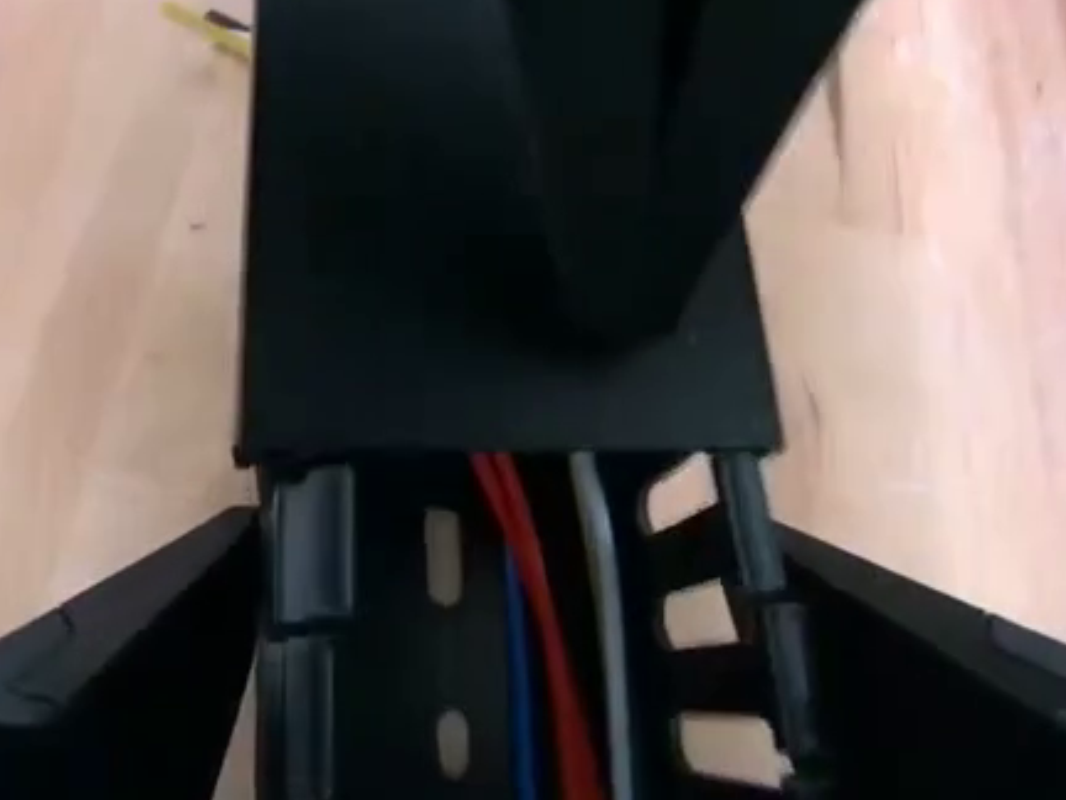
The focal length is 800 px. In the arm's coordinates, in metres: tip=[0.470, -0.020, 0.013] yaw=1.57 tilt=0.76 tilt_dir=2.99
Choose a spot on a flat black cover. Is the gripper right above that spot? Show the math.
Flat black cover: pixel (475, 379)
Going straight down, the gripper lands at: (505, 551)
Offset right in the image: about -0.010 m
Offset up in the image: about 0.010 m
Image right, in the arm's axes = (cos(yaw), sin(yaw)) = (cos(1.57), sin(1.57)) = (0.001, 1.000)
Image up, in the arm's axes = (-sin(yaw), cos(yaw)) = (-1.000, 0.001)
Move = offset right * image right + offset up * image up = -0.010 * (0.001, 1.000) + 0.010 * (-1.000, 0.001) = (-0.010, -0.010) m
Target = tip + move = (0.470, -0.020) + (-0.010, -0.010) = (0.460, -0.030) m
Distance to move = sqrt((-0.010)^2 + (-0.010)^2) = 0.014 m
Lined up (within 0.02 m)? 0.014 < 0.02, so yes
